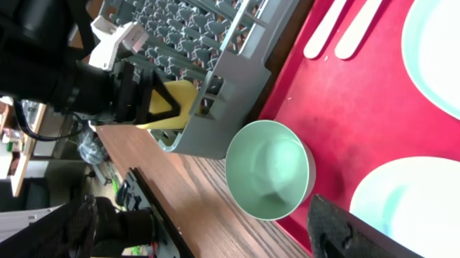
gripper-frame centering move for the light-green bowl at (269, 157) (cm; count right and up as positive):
[9.1, -14.5]
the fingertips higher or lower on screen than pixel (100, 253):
higher
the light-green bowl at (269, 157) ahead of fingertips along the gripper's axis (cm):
23.6
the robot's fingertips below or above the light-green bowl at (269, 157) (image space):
below
